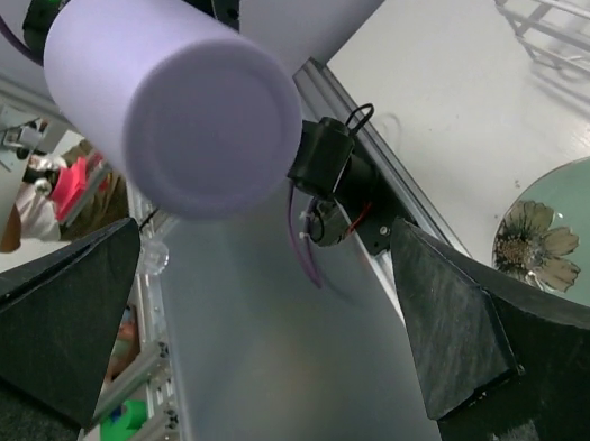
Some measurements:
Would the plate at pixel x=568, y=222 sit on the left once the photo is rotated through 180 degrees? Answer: yes
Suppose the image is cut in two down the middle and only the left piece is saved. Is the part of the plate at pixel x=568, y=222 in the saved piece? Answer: no
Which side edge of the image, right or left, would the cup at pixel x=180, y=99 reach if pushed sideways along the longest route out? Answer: right
